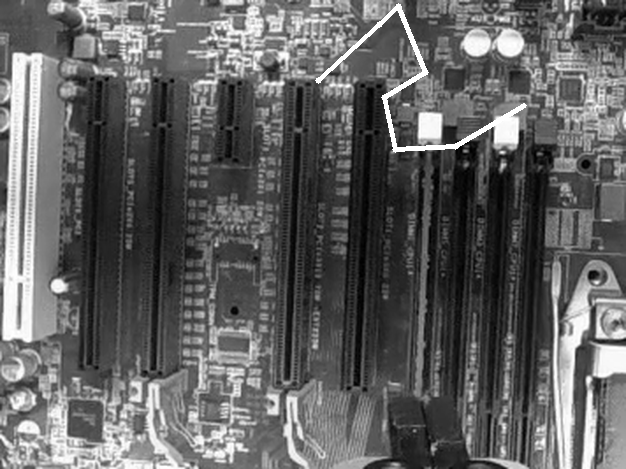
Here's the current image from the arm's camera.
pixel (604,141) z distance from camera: 7.6 in
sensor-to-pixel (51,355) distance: 8.9 in
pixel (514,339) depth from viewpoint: 7.7 in
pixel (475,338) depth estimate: 7.8 in
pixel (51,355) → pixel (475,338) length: 5.2 in
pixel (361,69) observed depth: 8.1 in
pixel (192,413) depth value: 8.6 in
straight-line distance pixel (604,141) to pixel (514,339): 2.5 in
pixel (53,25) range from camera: 8.7 in
